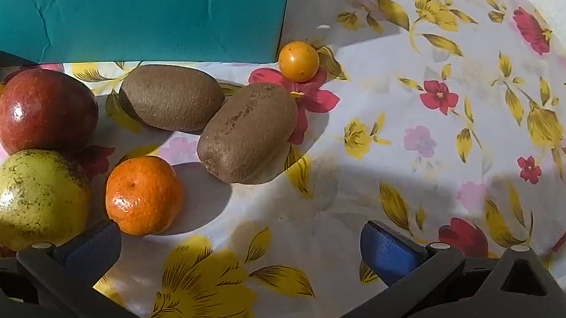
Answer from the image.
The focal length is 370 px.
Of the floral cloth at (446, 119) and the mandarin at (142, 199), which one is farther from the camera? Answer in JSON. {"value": "floral cloth"}
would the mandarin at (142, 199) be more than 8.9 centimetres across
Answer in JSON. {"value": false}
